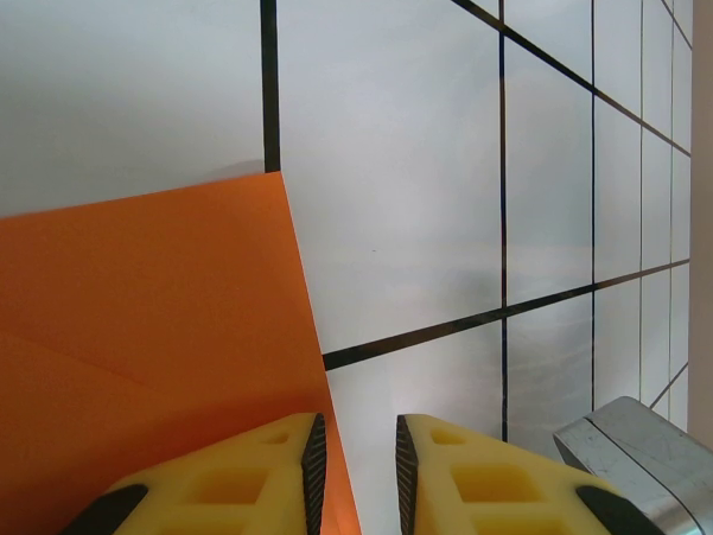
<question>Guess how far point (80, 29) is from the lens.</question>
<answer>Approx. 68 mm</answer>
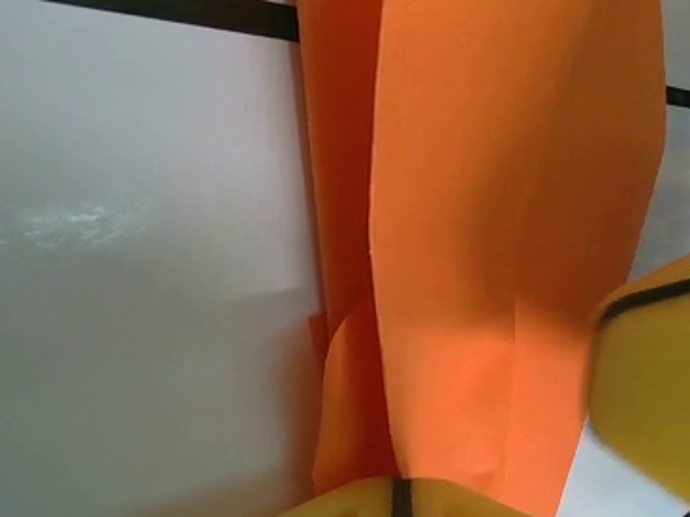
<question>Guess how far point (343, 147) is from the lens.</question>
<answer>Approx. 90 mm</answer>
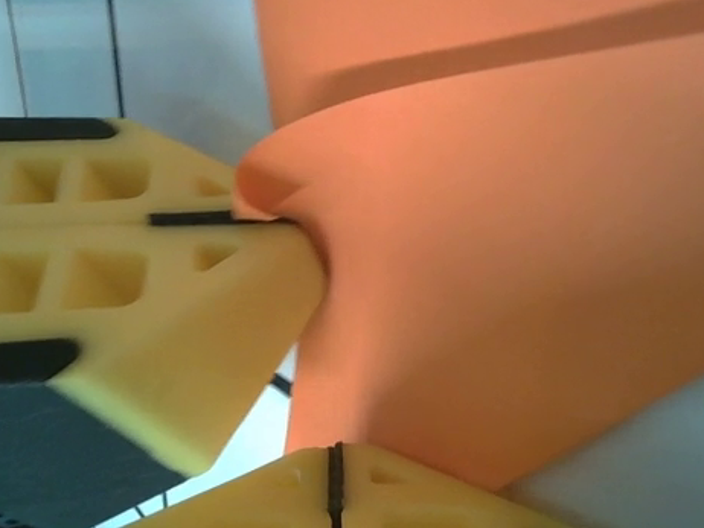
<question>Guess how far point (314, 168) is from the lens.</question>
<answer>Approx. 80 mm</answer>
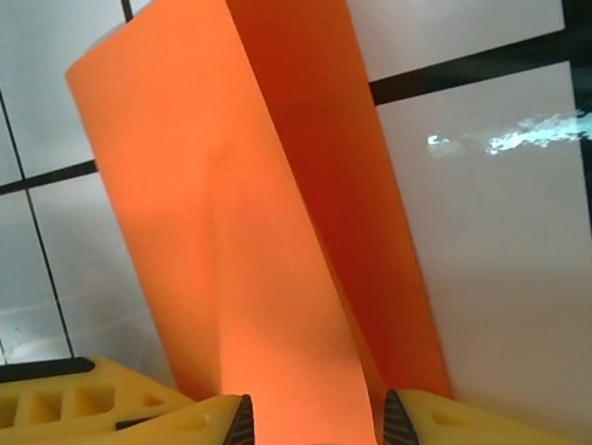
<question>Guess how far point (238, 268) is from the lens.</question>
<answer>Approx. 124 mm</answer>
